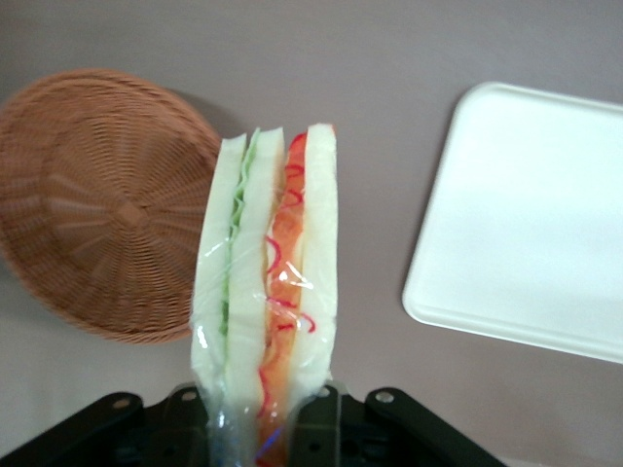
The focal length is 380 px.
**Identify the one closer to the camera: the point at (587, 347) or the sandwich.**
sandwich

